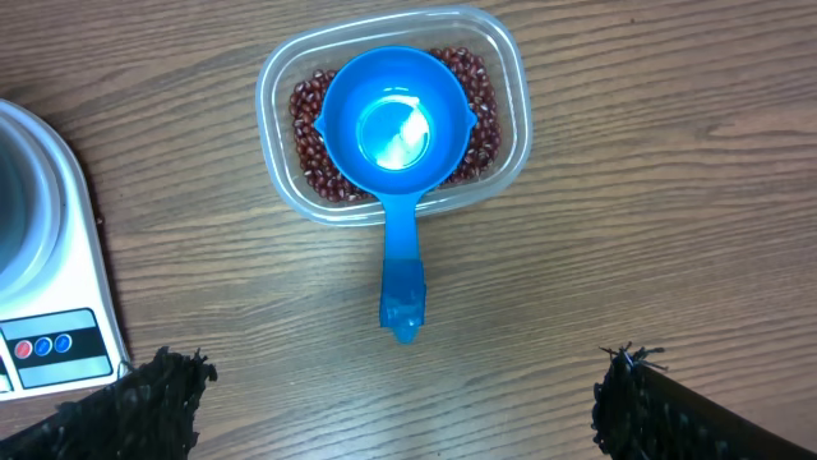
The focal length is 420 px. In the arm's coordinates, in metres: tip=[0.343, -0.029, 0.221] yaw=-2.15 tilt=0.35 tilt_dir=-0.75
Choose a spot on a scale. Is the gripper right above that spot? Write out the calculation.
Scale: at (64, 353)
Going straight down, the gripper lands at: (390, 266)
Error right in the image ≈ -0.238 m
Error up in the image ≈ -0.076 m
Image right, in the arm's axes = (cos(yaw), sin(yaw)) = (cos(-2.15), sin(-2.15)) = (-0.547, -0.837)
Image up, in the arm's axes = (-sin(yaw), cos(yaw)) = (0.837, -0.547)
Move = error right × image right + error up × image up = -0.238 × (-0.547, -0.837) + (-0.076) × (0.837, -0.547) = (0.067, 0.241) m
Target = tip + move = (0.343, -0.029) + (0.067, 0.241) = (0.410, 0.212) m
Distance to move = √(0.067² + 0.241²) = 0.250 m
Lined up (within 0.02 m)? 0.250 ≥ 0.02, so no
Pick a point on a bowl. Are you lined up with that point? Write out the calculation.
Bowl: at (457, 26)
Going straight down, the gripper lands at: (390, 266)
Error right in the image ≈ 0.039 m
Error up in the image ≈ 0.140 m
Image right, in the arm's axes = (cos(yaw), sin(yaw)) = (cos(-2.15), sin(-2.15)) = (-0.547, -0.837)
Image up, in the arm's axes = (-sin(yaw), cos(yaw)) = (0.837, -0.547)
Move = error right × image right + error up × image up = 0.039 × (-0.547, -0.837) + 0.140 × (0.837, -0.547) = (0.096, -0.109) m
Target = tip + move = (0.343, -0.029) + (0.096, -0.109) = (0.439, -0.138) m
Distance to move = √(0.096² + (-0.109)²) = 0.145 m
Lined up (within 0.02 m)? 0.145 ≥ 0.02, so no
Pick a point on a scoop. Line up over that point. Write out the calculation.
Scoop: at (396, 122)
Going straight down, the gripper lands at: (390, 266)
Error right in the image ≈ 0.004 m
Error up in the image ≈ 0.090 m
Image right, in the arm's axes = (cos(yaw), sin(yaw)) = (cos(-2.15), sin(-2.15)) = (-0.547, -0.837)
Image up, in the arm's axes = (-sin(yaw), cos(yaw)) = (0.837, -0.547)
Move = error right × image right + error up × image up = 0.004 × (-0.547, -0.837) + 0.090 × (0.837, -0.547) = (0.073, -0.053) m
Target = tip + move = (0.343, -0.029) + (0.073, -0.053) = (0.416, -0.082) m
Distance to move = √(0.073² + (-0.053)²) = 0.090 m
Lined up before moving (within 0.02 m)? 0.090 ≥ 0.02, so no
